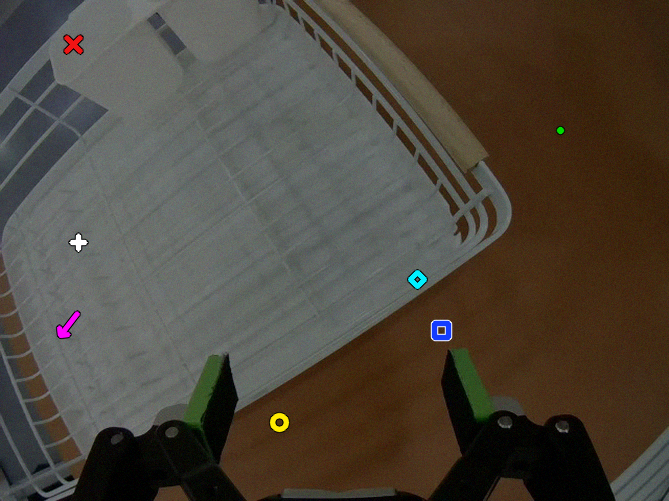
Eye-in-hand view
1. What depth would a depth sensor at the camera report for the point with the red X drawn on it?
0.195 m
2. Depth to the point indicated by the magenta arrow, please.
0.322 m
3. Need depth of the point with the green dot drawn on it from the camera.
0.283 m
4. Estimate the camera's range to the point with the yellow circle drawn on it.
0.287 m
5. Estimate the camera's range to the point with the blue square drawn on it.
0.280 m
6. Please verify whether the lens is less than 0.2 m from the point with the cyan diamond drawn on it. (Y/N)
N
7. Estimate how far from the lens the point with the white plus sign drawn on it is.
0.328 m
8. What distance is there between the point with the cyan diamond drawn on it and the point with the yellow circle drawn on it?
0.160 m
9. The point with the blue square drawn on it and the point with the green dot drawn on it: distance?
0.207 m
